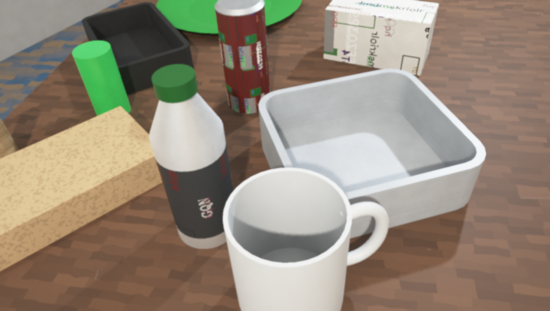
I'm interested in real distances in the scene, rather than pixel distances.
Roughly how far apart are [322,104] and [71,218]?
11.19 inches

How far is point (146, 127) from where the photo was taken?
0.528 metres

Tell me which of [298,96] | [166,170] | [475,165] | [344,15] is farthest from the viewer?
[344,15]

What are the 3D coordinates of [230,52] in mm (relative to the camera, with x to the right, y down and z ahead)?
(-49, -113, 479)

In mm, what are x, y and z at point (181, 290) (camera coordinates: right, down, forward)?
(-78, 112, 363)

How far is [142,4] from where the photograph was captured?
0.700 m

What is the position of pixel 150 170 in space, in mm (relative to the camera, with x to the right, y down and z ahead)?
(-125, 15, 438)

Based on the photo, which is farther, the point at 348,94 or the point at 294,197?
the point at 348,94

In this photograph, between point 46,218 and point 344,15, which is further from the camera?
point 344,15

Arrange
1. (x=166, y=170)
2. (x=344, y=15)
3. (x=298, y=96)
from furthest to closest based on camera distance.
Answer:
1. (x=344, y=15)
2. (x=298, y=96)
3. (x=166, y=170)

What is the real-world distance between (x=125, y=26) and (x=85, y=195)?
15.61 inches

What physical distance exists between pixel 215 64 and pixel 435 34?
337 mm

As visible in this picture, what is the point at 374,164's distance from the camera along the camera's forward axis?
1.505ft

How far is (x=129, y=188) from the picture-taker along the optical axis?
1.418ft

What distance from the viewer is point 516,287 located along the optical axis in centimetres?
35.1

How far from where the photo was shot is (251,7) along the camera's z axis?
0.451 metres

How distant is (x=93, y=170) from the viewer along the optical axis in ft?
1.376

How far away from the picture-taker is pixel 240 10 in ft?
1.468

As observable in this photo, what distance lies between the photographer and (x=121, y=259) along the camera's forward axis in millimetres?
388

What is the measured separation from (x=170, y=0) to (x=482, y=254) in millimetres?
647

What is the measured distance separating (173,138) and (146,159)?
5.02 inches

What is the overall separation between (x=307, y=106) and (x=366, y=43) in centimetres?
15.6
